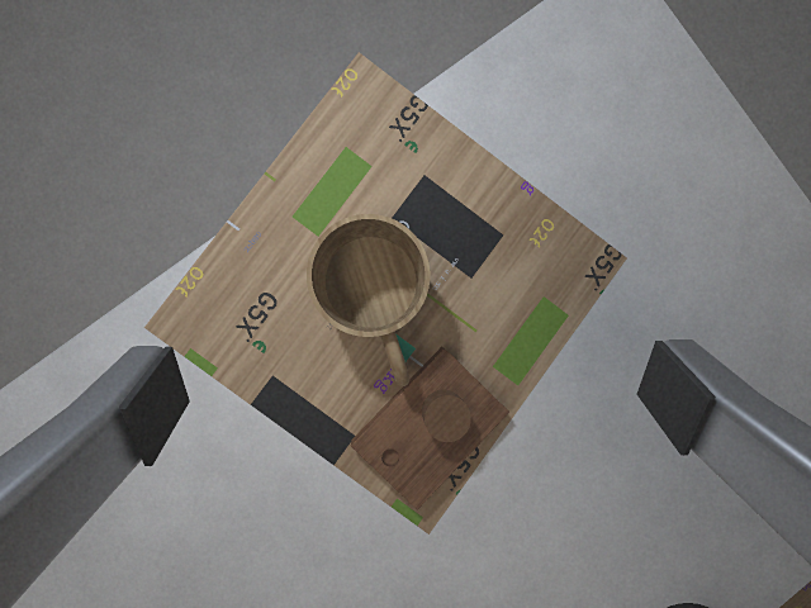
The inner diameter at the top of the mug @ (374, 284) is 7 cm.
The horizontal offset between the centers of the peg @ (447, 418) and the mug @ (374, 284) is 11 cm.
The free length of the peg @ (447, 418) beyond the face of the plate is 2 cm.
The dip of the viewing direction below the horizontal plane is 87°.
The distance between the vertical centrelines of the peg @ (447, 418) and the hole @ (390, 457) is 5 cm.
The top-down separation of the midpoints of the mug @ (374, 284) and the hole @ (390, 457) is 13 cm.
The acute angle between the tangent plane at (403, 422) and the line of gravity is 90°.
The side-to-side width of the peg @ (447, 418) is 3 cm.
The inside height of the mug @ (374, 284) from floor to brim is 6 cm.
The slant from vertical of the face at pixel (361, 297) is 90°.
